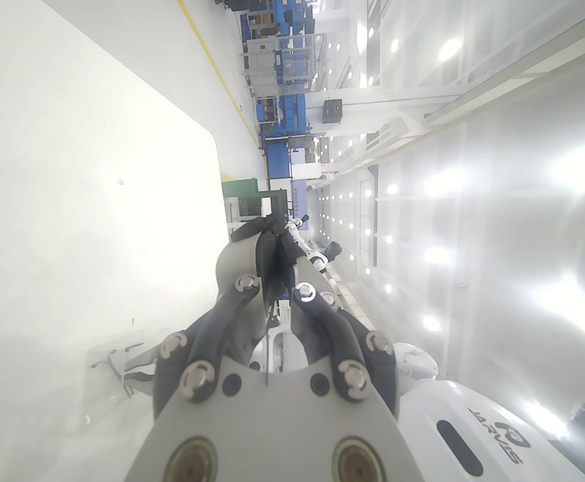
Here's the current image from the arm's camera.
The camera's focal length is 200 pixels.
camera depth of point (x=411, y=252)	467 centimeters
closer to camera (point (x=521, y=170) vs point (x=307, y=116))	point (x=521, y=170)
straight-line distance point (x=427, y=43) to point (x=521, y=170)	289 centimeters
sensor-to-point (x=427, y=43) distance	378 centimeters
measured distance point (x=80, y=319) to point (x=389, y=257)	589 centimeters
